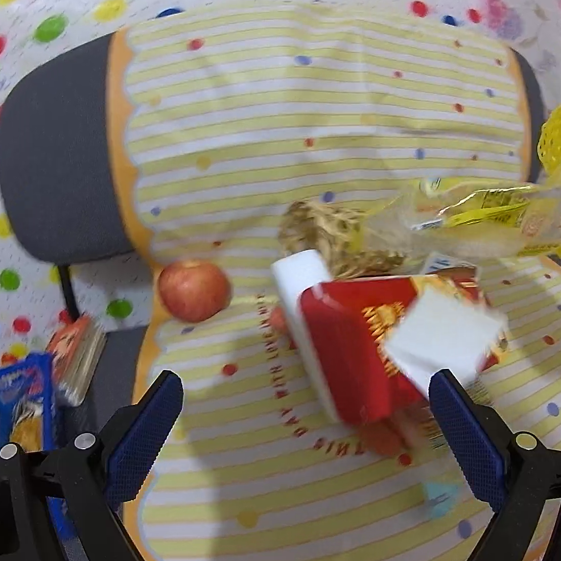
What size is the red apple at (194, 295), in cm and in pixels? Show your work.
Actual size: about 6.9 cm
Endpoints: (192, 260), (196, 323)
Size in the image = sqrt((196 - 192)^2 + (323 - 260)^2) = 63 px
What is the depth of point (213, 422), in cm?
22.7
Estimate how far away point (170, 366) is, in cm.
28.0
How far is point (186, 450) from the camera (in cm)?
20.6
